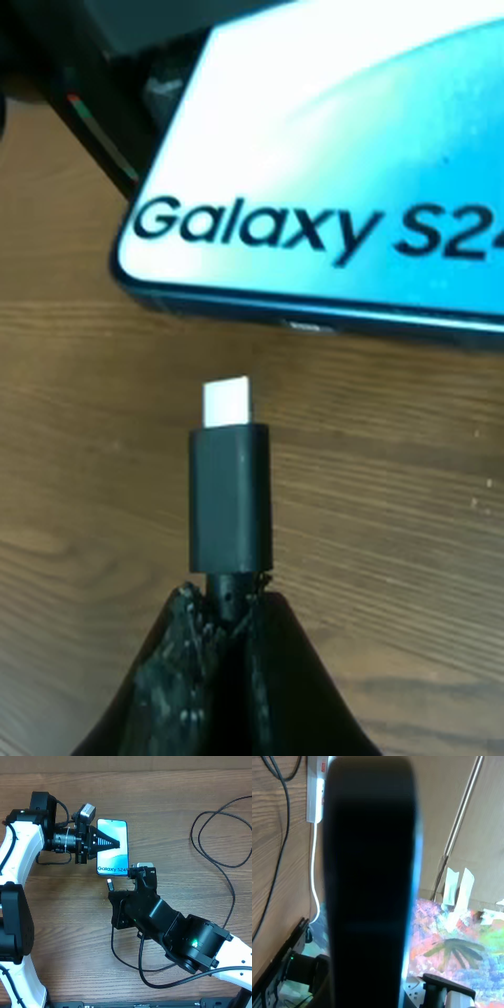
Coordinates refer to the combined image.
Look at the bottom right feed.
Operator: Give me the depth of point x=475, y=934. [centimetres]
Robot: 111.6
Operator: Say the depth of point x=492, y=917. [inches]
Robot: 41.6
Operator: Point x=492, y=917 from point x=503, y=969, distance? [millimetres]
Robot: 347
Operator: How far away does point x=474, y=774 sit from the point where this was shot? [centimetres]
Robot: 80.8
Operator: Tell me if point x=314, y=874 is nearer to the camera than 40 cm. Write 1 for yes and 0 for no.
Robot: 0
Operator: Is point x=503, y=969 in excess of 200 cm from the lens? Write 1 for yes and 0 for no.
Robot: 0
